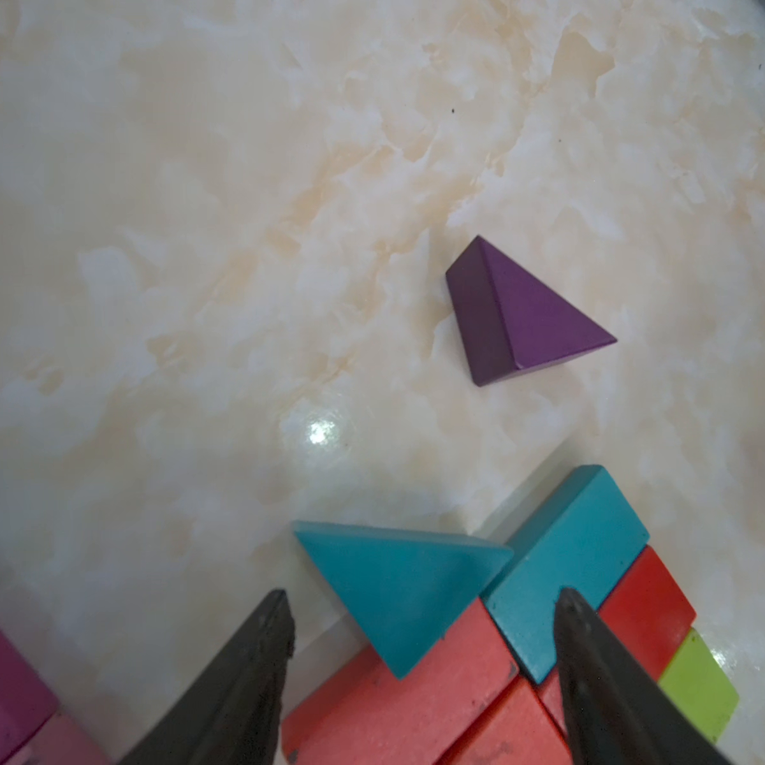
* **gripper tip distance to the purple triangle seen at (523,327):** 7.8 centimeters
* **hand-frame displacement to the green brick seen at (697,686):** right 9.1 centimeters / down 6.6 centimeters / forward 2.2 centimeters
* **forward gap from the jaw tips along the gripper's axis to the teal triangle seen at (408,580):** 1.0 centimeters
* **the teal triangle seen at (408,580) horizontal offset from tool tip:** left 0.4 centimeters
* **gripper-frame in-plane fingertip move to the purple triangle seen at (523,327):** right 2.9 centimeters / up 4.1 centimeters
